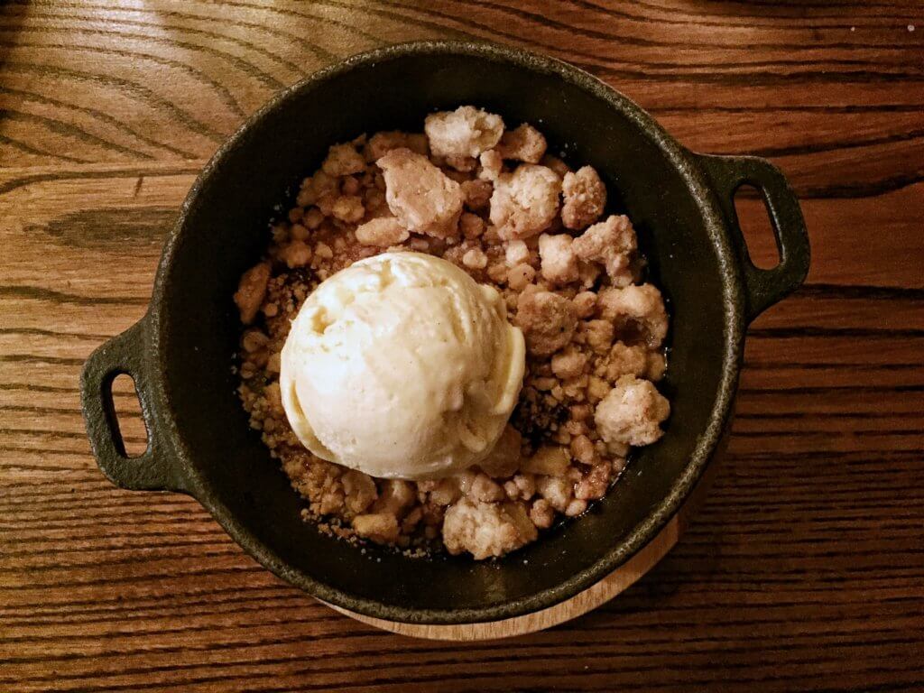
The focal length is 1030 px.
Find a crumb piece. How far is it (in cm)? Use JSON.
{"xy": [485, 529], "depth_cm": 26.4}
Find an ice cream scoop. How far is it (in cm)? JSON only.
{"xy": [401, 367], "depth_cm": 24.5}
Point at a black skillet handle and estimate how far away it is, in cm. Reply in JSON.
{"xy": [106, 420], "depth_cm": 24.7}
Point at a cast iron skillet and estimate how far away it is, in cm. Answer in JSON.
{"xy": [236, 241], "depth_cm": 27.1}
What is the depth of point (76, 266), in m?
0.300
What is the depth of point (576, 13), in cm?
30.6
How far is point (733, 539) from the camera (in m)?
0.303
